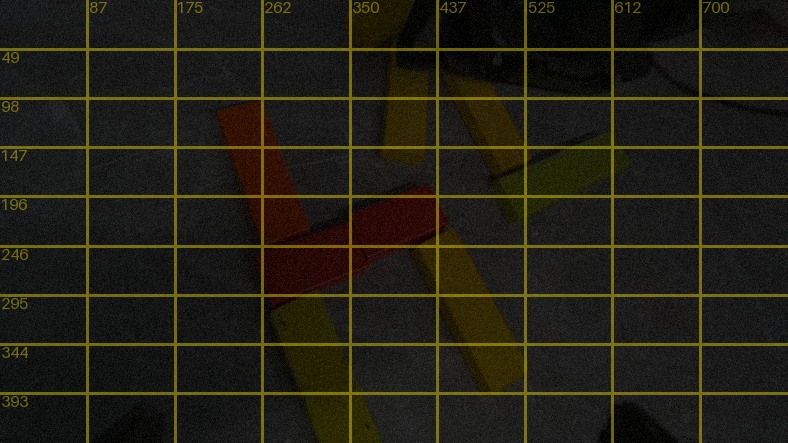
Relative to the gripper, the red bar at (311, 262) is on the left.
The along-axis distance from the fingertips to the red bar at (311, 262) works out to 15.1 centimeters.
